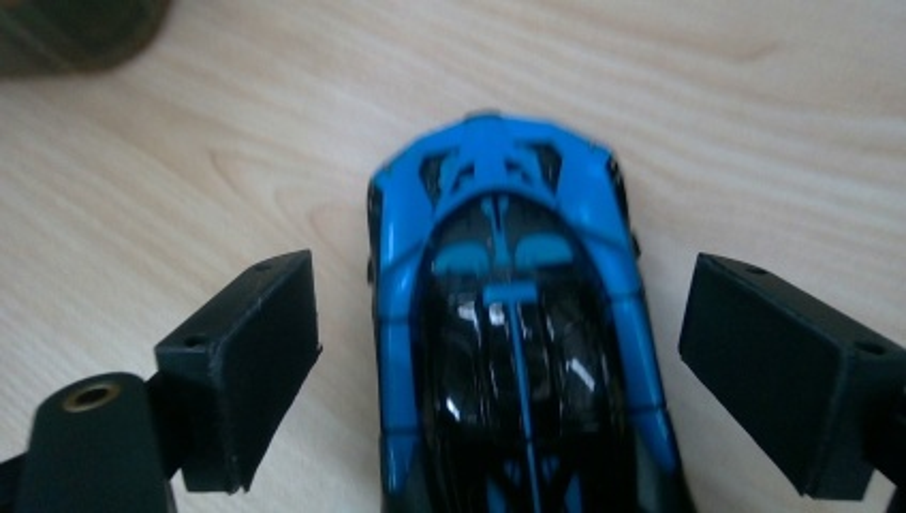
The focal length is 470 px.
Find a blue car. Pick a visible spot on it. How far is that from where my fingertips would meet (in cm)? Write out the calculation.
Where the fingertips would meet: at (488, 291), depth ~ 11.2 cm
Blue car: at (526, 428), depth ~ 7.8 cm
Ahead = object depth - fingertip depth = 7.8 - 11.2 = -3.4 cm
Right of the fingertips ~ 0.4 cm
Down from the fingertips ~ 2.1 cm
Straight-line distance = sqrt(ahead**2 + right**2 + down**2) = sqrt((-3.4)**2 + 0.4**2 + 2.1**2) = 4.0 cm
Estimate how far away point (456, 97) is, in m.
0.162
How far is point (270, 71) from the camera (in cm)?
17.4
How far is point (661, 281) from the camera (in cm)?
13.2
